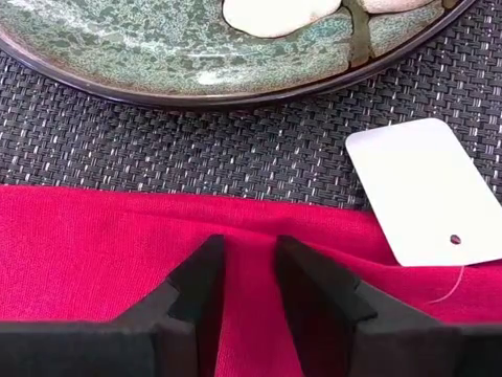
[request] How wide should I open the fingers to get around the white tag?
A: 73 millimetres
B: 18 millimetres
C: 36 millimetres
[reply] C
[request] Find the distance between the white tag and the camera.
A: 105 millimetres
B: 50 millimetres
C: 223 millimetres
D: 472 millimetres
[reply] A
